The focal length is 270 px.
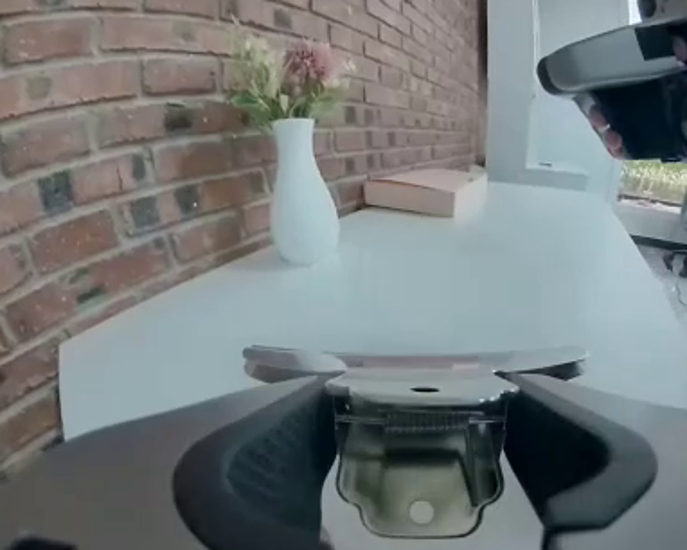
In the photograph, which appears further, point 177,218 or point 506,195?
point 506,195

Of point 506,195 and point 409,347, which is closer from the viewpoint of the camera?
point 409,347

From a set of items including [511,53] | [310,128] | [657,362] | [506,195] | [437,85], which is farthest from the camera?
[511,53]

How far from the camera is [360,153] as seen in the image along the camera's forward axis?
662 mm

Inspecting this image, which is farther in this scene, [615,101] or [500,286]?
[500,286]

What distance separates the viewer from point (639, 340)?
6.53 inches

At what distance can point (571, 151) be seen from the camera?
57.46 inches

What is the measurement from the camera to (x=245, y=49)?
29.0cm

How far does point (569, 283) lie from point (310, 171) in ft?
1.307

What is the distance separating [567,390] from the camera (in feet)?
0.229

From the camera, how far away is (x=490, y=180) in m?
1.331

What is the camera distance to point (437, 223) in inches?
21.31

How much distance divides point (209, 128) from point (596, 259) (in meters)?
0.651

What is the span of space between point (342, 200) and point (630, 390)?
634 mm

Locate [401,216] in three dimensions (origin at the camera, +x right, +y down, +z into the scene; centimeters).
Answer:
(13.2, -13.6, 60.8)

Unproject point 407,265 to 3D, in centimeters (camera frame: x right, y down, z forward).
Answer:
(9.2, -1.4, 38.8)

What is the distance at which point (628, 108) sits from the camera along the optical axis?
8.9 centimetres

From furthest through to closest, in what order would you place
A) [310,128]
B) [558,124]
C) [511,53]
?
[558,124], [511,53], [310,128]

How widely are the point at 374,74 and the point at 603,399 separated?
2.636ft

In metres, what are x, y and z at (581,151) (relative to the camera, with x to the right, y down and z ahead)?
(1.763, -0.931, 1.404)

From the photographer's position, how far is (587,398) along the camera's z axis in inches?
2.46

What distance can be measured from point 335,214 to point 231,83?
277mm

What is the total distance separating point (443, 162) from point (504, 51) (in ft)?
2.672
